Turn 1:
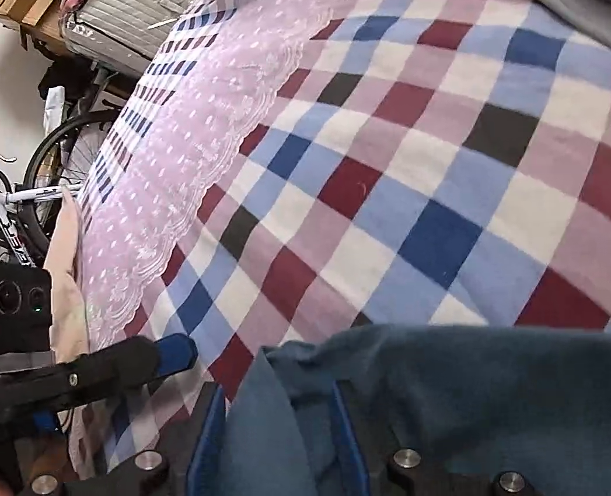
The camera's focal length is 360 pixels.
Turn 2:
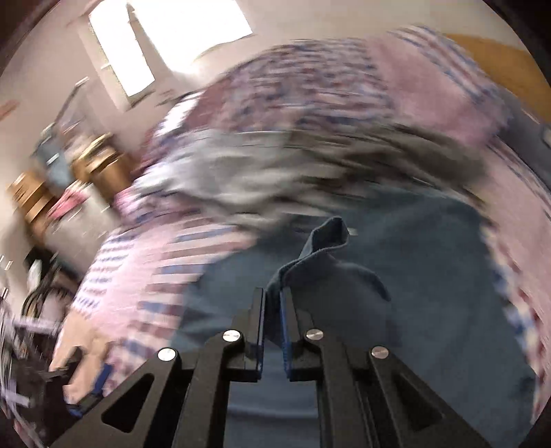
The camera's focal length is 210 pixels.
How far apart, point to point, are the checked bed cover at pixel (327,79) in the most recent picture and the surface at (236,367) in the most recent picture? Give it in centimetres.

Approx. 75.3 cm

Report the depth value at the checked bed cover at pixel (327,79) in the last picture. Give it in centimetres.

Approx. 52.7 cm

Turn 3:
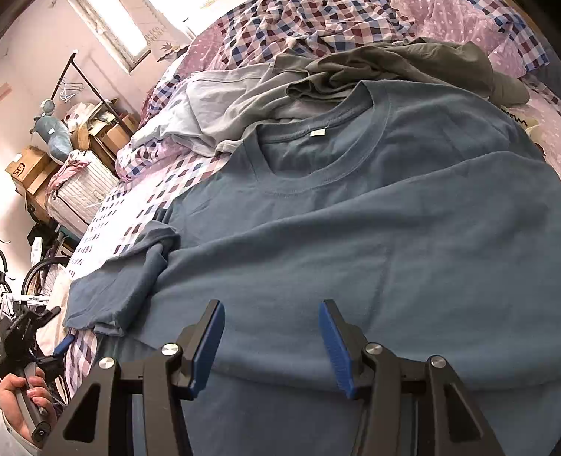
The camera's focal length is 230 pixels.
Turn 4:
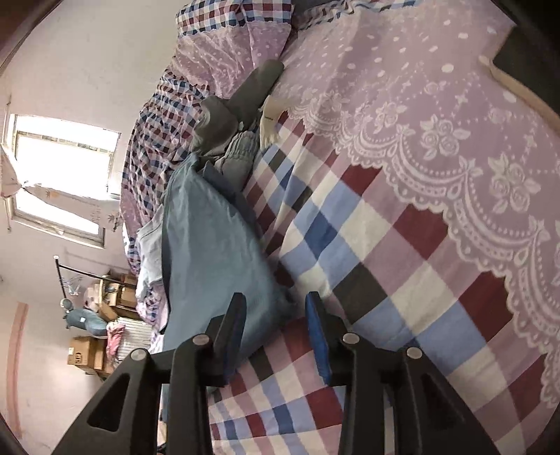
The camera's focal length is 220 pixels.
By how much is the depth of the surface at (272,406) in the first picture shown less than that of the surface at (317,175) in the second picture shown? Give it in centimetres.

21.3 cm

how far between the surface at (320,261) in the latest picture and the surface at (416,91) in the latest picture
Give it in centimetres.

Approx. 12.2 cm

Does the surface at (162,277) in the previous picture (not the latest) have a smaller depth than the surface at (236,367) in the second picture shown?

No

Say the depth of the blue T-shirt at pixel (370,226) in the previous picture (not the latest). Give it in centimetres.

Approx. 15.2 cm

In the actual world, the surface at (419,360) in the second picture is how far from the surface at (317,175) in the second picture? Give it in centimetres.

Approx. 30.0 cm

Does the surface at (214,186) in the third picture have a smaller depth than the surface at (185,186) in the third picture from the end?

Yes

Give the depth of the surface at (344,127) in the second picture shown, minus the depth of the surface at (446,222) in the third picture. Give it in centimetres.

33.5 cm

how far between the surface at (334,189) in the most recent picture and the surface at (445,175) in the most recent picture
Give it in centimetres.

Approx. 6.9 cm

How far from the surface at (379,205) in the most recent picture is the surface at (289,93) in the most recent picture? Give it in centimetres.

Approx. 23.9 cm

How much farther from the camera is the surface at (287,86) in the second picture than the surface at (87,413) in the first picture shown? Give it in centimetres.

32.0 cm

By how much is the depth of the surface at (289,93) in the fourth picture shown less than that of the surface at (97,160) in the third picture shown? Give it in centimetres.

77.4 cm

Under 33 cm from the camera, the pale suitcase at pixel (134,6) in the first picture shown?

No

